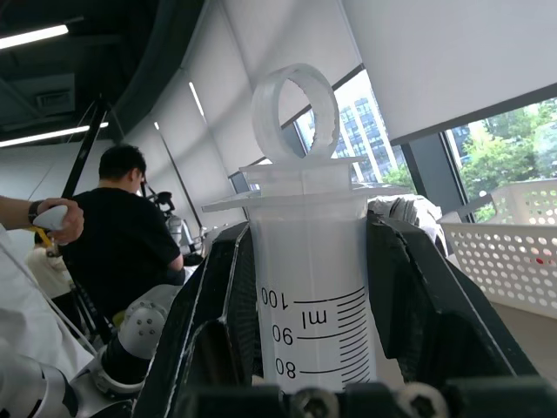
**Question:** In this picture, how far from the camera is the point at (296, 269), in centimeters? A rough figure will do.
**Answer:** The point at (296, 269) sits about 9 cm away.

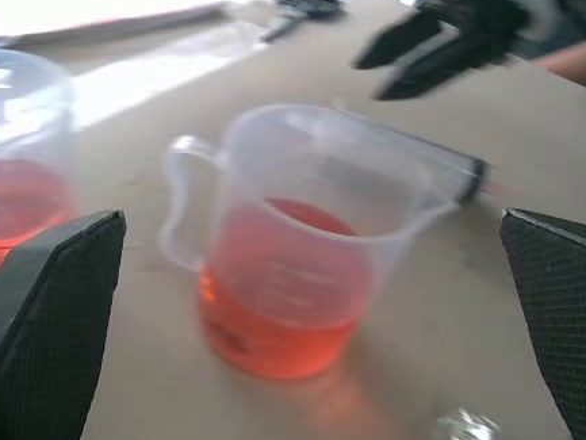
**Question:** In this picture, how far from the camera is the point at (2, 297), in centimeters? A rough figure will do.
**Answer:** The point at (2, 297) sits about 6 cm away.

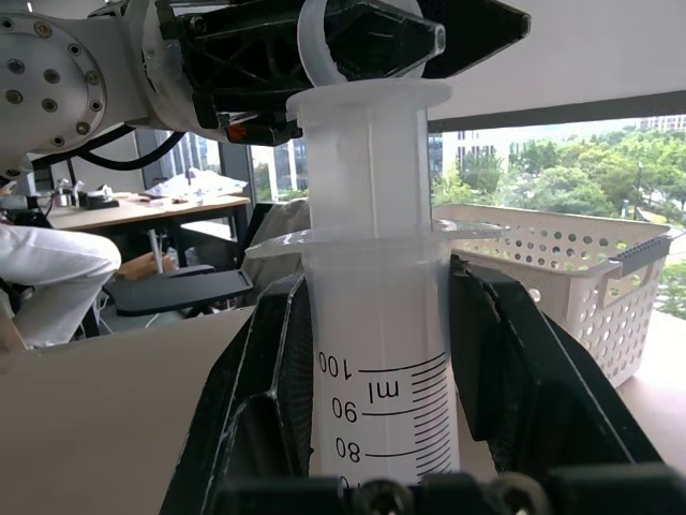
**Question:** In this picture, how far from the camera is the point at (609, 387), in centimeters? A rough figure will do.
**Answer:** The point at (609, 387) sits about 6 cm away.

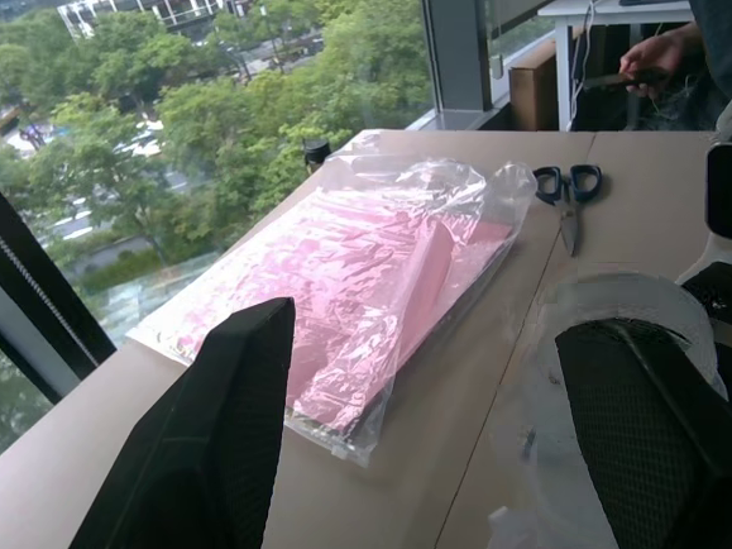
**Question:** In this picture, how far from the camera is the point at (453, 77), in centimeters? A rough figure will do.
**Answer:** The point at (453, 77) sits about 108 cm away.

